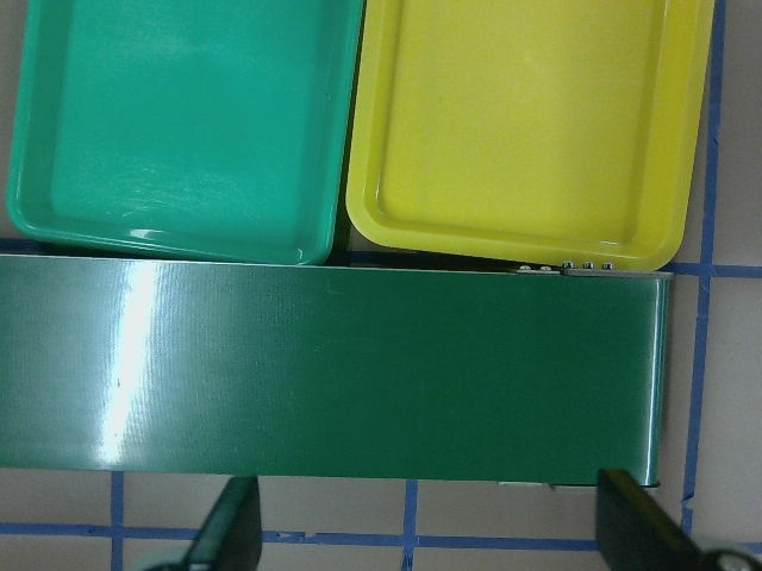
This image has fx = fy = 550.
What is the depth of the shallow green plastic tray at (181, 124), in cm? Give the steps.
Real size: about 24.7 cm
Opposite edges: (19, 103), (344, 135)
Apparent size = sqrt((344 - 19)^2 + (135 - 103)^2) = 327 px
Depth = focal length * real size / apparent size = 550 * 24.7 / 327 = 41.5 cm
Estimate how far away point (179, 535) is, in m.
0.464
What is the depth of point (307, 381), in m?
0.388
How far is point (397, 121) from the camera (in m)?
0.445
